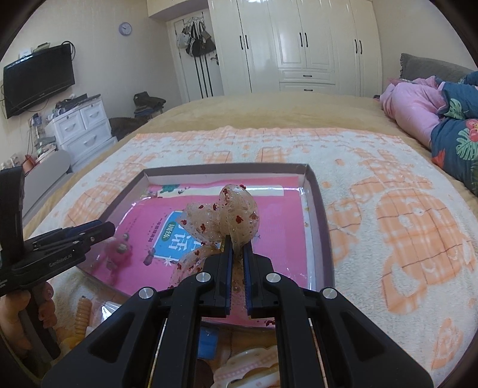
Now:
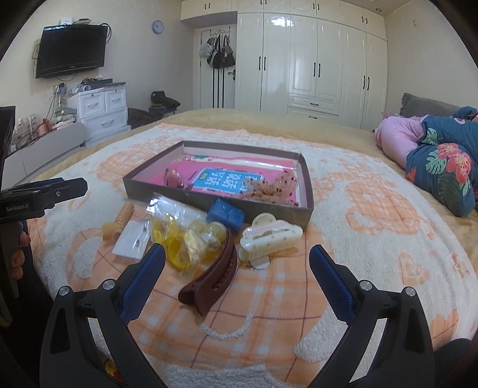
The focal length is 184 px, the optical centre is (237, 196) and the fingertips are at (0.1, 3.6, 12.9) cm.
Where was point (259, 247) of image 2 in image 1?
out of view
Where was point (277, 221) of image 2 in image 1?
[268, 350]
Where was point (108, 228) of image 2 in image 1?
[70, 339]
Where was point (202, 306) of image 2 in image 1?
out of view
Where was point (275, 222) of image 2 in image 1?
[266, 353]
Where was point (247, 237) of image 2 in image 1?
[220, 383]
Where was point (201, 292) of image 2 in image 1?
out of view
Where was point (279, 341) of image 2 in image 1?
out of view
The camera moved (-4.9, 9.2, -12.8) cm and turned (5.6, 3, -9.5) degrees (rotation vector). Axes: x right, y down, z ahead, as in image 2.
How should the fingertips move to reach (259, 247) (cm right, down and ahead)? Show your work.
In image 1: out of view, so can't triangulate
Depth: about 18.0 cm
Right of the camera = (x - centre x) * depth / focal length = (259 - 237) * 18.0 / 184 = 2.2 cm
Down from the camera = (y - centre y) * depth / focal length = (247 - 196) * 18.0 / 184 = 5.0 cm
From the fingertips = (right, down, depth) - fingertips = (2.2, 5.0, 18.0) - (0.1, 3.6, 12.9) = (2.1, 1.4, 5.1) cm
Would the fingertips close on that exact spot? no
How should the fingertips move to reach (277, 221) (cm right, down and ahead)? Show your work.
In image 1: (268, 350)
Lens distortion: too large to triangulate
Depth: about 21.3 cm
Right of the camera = (x - centre x) * depth / focal length = (277 - 237) * 21.3 / 184 = 4.6 cm
Down from the camera = (y - centre y) * depth / focal length = (221 - 196) * 21.3 / 184 = 2.9 cm
From the fingertips = (right, down, depth) - fingertips = (4.6, 2.9, 21.3) - (0.1, 3.6, 12.9) = (4.5, -0.7, 8.4) cm
Would the fingertips close on that exact spot? no
